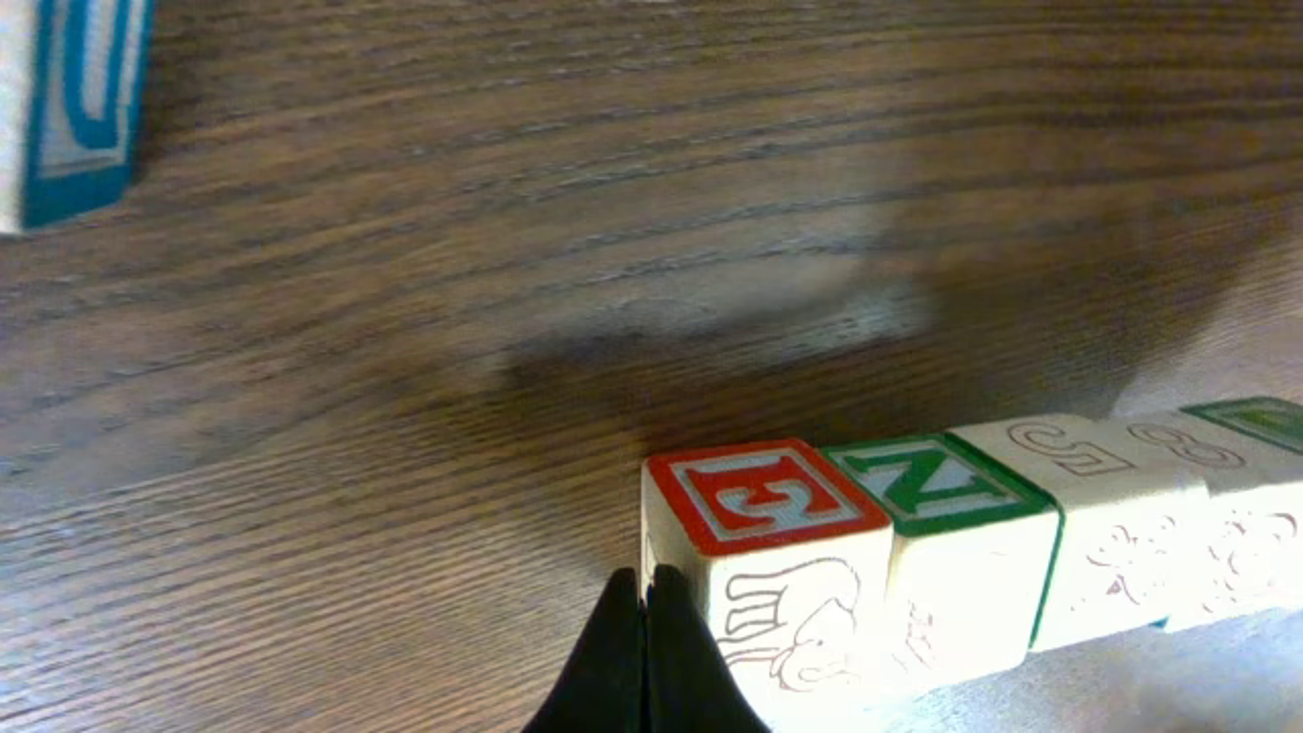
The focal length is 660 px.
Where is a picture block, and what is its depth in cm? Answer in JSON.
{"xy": [974, 522], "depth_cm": 9.9}
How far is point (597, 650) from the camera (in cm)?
7.0
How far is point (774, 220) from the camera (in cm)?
10.8
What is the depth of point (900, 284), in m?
0.124
